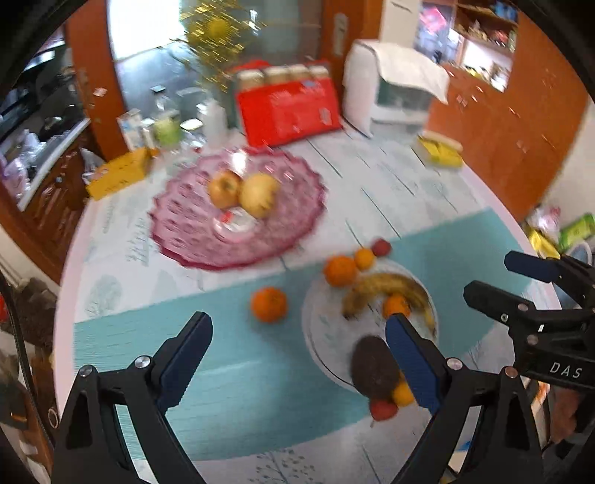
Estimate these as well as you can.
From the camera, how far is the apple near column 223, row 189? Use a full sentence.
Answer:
In camera coordinates, the apple near column 223, row 189 has a depth of 13.9 in.
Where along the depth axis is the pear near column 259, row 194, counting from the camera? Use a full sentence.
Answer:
The pear near column 259, row 194 has a depth from the camera of 13.4 in.
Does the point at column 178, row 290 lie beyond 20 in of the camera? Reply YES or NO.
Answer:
NO
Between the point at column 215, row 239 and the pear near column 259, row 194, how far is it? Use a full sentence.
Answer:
As the crow flies, the pear near column 259, row 194 to the point at column 215, row 239 is 4.0 in.
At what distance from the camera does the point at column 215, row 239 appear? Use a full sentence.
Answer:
The depth of the point at column 215, row 239 is 14.0 in.
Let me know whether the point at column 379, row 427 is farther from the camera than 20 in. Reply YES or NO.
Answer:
NO
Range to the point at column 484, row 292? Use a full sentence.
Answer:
The scene depth at the point at column 484, row 292 is 4.1 in.
